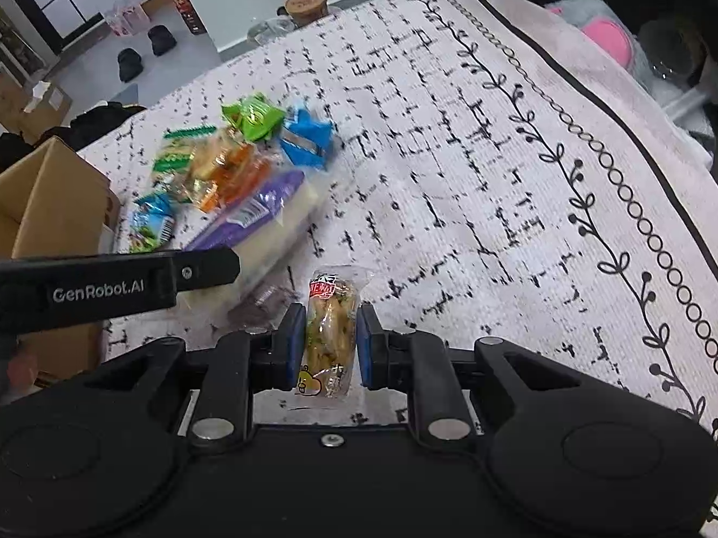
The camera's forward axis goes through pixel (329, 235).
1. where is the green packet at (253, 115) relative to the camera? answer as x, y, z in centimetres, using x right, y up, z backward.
(-6.3, 8.1, -31.1)
